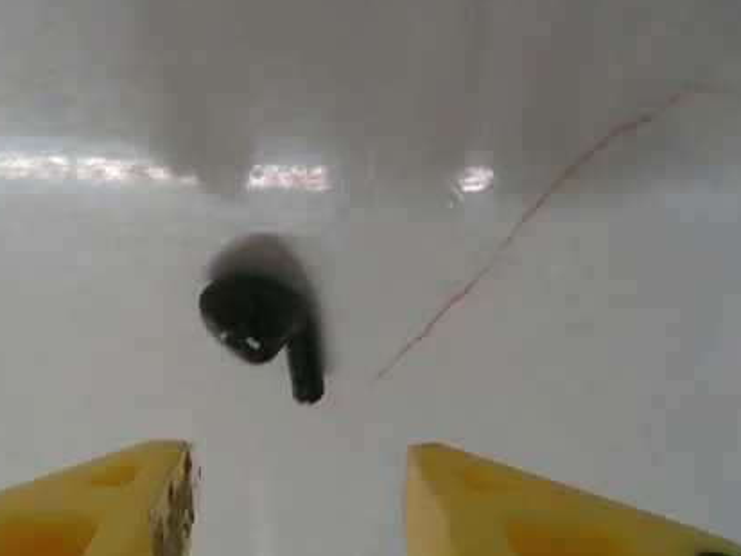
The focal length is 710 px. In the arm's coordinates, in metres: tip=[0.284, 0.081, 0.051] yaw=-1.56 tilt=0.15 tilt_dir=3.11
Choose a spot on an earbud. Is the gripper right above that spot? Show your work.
Earbud: pixel (253, 312)
Spot straight below the gripper: (299, 310)
Gap right in the image: about -0.008 m
Gap up in the image: about 0.002 m
Image right, in the arm's axes = (cos(yaw), sin(yaw)) = (cos(-1.56), sin(-1.56)) = (0.011, -1.000)
Image up, in the arm's axes = (-sin(yaw), cos(yaw)) = (1.000, 0.011)
Move = gap right * image right + gap up * image up = -0.008 * (0.011, -1.000) + 0.002 * (1.000, 0.011) = (0.002, 0.008) m
New position = tip + move = (0.284, 0.081) + (0.002, 0.008) = (0.286, 0.089) m
Distance to move = sqrt(0.002^2 + 0.008^2) = 0.008 m
Lined up (within 0.02 m)? 0.008 < 0.02, so yes
